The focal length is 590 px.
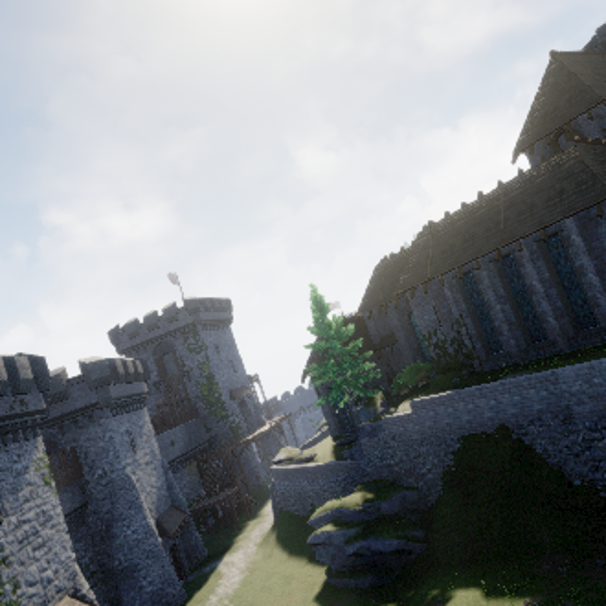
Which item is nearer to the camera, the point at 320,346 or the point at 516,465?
the point at 516,465

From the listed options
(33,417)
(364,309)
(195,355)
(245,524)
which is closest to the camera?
(33,417)

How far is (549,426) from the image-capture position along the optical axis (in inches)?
970

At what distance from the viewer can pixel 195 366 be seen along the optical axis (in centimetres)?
6995

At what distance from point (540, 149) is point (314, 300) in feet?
57.9

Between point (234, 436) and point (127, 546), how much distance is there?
28.1 metres

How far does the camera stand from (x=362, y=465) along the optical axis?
37334mm

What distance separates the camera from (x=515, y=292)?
30.0m

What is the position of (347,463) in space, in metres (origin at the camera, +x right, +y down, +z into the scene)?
(3.13, 10.39, 39.13)

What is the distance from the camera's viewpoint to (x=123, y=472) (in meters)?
42.1

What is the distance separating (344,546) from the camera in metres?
32.7

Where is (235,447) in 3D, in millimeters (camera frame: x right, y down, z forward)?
(-6754, 15120, 64673)

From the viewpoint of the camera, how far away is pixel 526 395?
25.4 meters

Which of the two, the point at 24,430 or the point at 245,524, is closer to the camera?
the point at 24,430

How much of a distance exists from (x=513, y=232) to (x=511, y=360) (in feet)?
23.1

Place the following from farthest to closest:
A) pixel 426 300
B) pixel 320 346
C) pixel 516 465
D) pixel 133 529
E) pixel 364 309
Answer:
pixel 364 309 > pixel 133 529 > pixel 320 346 > pixel 426 300 > pixel 516 465

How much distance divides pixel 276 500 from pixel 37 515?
74.7ft

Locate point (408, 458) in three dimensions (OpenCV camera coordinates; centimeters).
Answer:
(606, 861, 3322)

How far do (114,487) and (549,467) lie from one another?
29.1 metres

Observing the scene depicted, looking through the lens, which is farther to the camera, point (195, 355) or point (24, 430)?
point (195, 355)

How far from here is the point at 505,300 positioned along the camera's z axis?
30.4m

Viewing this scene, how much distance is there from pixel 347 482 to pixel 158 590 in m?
14.1

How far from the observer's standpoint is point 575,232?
84.5ft
